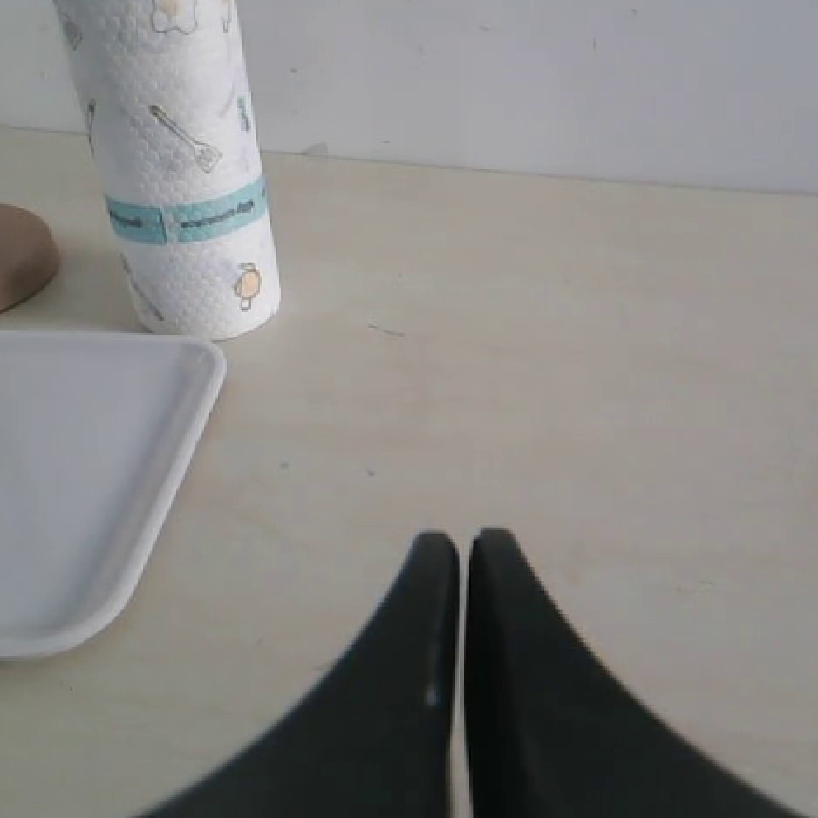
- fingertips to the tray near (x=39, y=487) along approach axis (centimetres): 23.1
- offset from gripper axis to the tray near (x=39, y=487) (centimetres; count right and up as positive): [-18.3, -10.8]
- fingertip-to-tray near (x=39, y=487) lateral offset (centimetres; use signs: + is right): -18.3
